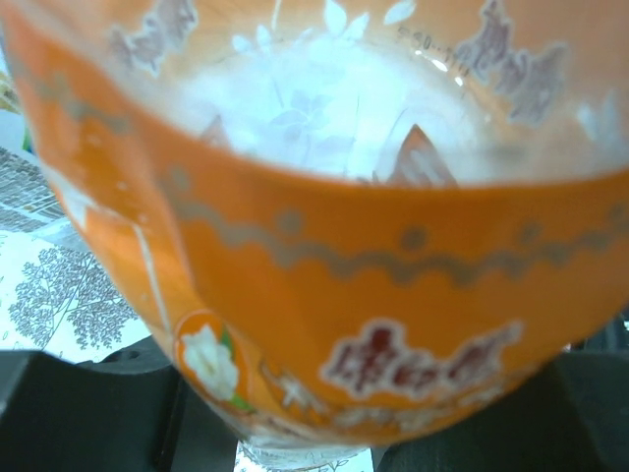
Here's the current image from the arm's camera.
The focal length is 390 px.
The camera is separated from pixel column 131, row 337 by 23.7 centimeters.
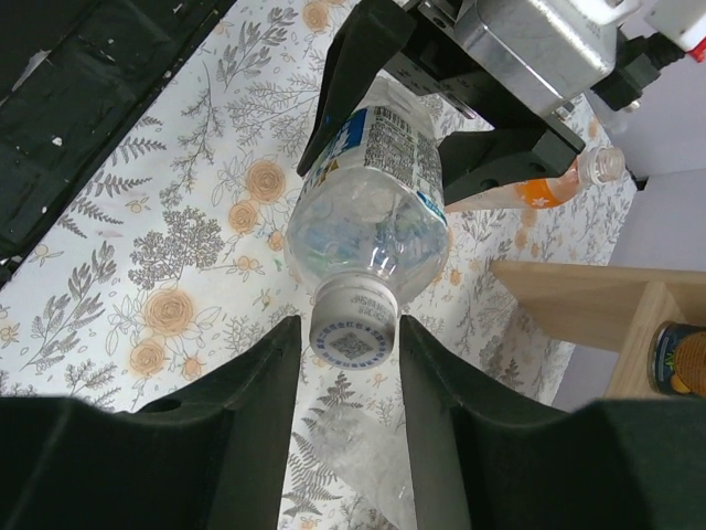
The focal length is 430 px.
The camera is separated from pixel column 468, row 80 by 19.7 centimeters.
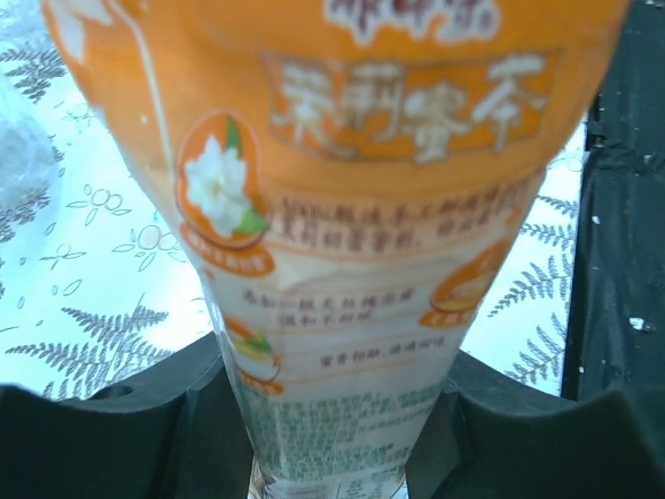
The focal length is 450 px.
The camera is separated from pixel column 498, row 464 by 6.2 centimeters.
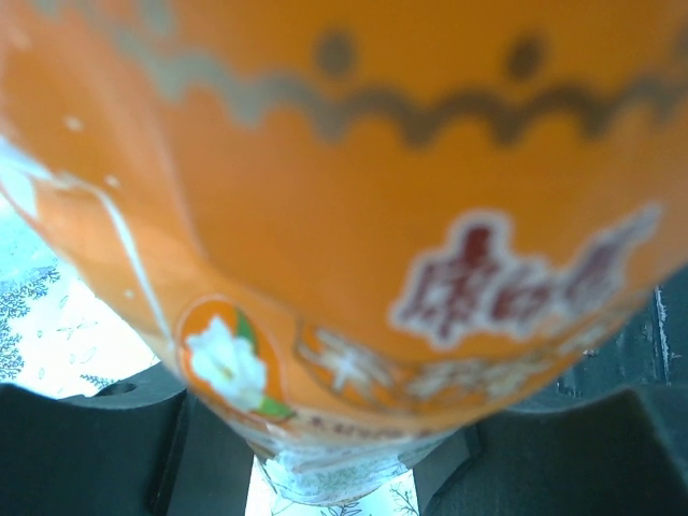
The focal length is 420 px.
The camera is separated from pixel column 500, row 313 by 5.2 centimeters.
